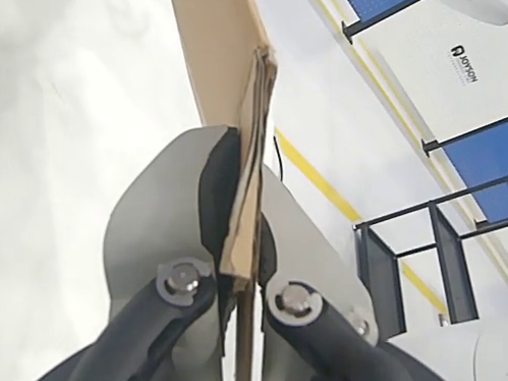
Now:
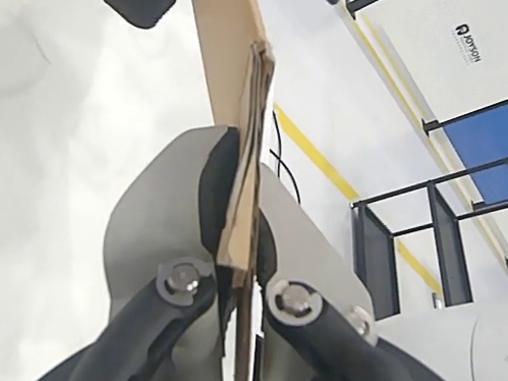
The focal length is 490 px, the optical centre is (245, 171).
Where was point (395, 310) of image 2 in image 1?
[401, 329]
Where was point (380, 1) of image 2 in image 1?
[375, 26]
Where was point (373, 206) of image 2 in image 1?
[375, 227]
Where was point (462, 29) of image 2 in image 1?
[458, 50]
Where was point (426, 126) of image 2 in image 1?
[425, 147]
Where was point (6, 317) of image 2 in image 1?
[4, 336]
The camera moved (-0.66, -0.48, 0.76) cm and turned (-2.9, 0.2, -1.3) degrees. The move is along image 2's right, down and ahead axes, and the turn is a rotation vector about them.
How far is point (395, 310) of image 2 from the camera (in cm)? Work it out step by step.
Match in image 1: (401, 329)
Lens distortion: small
Without the rotation = (401, 329) rotated by (2.9, -0.2, 1.3) degrees = (394, 305)
Shift in y = 305 - 310 = -5 px, too small to triangulate
Depth ~ 217.7 cm
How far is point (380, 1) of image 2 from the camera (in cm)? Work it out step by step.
Match in image 1: (375, 26)
Lens distortion: small
Without the rotation = (375, 26) rotated by (2.9, -0.2, 1.3) degrees = (379, 2)
Shift in x = 379 - 380 = -1 px, too small to triangulate
Depth ~ 342.1 cm
